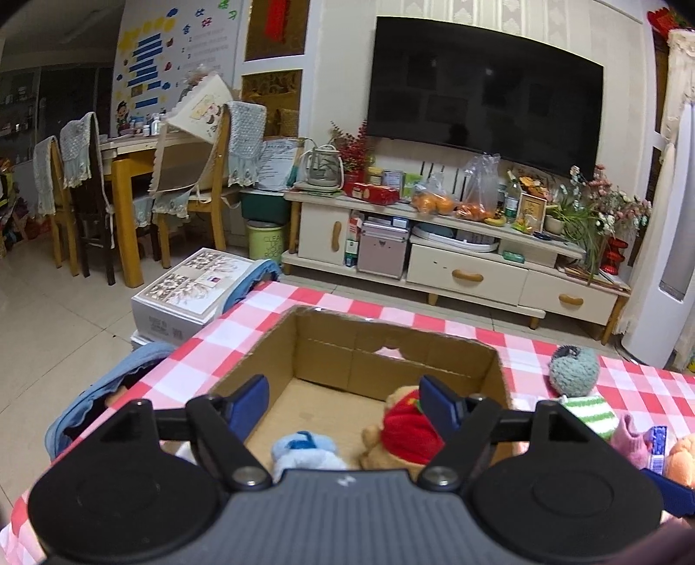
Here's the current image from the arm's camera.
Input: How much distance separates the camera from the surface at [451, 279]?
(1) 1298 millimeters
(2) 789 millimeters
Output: (1)
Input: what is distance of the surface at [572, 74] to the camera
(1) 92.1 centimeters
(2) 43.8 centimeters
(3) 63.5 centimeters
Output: (1)
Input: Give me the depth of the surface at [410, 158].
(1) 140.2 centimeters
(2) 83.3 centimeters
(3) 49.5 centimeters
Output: (1)
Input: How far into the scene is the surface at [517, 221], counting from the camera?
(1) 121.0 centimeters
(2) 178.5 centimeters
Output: (1)
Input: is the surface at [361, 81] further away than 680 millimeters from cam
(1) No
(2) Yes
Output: (2)
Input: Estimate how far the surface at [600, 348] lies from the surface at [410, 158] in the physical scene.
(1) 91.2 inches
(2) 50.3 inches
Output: (2)
